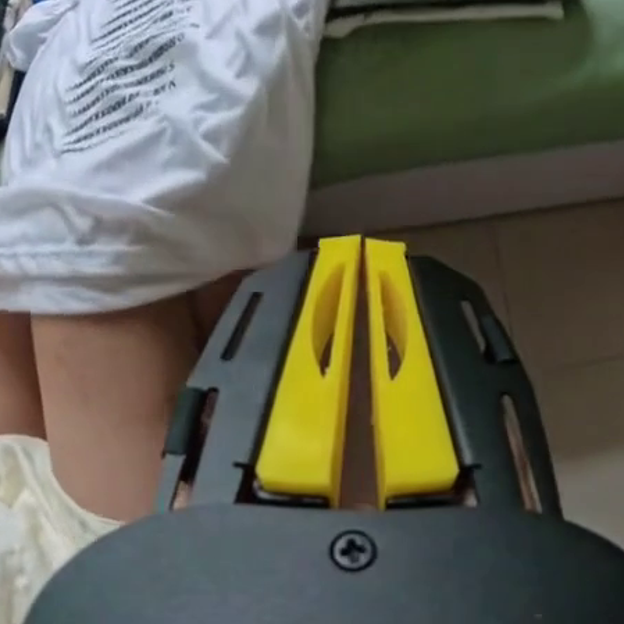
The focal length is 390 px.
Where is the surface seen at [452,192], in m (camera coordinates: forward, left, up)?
(0.561, -0.218, 0.185)

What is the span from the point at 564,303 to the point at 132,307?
2.253 ft

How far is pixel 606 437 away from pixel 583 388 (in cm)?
10.6

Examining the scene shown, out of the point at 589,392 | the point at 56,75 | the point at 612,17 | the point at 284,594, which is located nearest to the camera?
the point at 284,594

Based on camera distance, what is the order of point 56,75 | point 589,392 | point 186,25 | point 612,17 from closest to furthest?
1. point 612,17
2. point 186,25
3. point 56,75
4. point 589,392

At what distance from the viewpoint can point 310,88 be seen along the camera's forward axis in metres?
0.29

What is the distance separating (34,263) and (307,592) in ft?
1.06

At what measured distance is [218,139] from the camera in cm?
29.1

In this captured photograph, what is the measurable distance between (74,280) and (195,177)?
12.2 centimetres

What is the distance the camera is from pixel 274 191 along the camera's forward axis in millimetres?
327

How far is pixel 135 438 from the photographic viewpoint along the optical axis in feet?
0.90

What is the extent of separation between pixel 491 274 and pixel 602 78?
46.6cm

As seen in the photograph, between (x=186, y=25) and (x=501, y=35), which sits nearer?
(x=501, y=35)

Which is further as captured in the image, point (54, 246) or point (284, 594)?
point (54, 246)

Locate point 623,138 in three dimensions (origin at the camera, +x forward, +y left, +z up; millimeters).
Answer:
(294, -325, 175)

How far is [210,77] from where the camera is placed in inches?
12.07

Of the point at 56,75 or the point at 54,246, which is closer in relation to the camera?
the point at 54,246

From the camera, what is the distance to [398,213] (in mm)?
639

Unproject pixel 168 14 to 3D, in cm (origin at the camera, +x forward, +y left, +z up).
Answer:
(37.5, 19.1, 35.2)

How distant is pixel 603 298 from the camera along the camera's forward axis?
1.945ft

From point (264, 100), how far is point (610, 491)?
0.82 meters

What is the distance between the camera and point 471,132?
310 mm

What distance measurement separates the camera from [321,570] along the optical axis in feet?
0.16
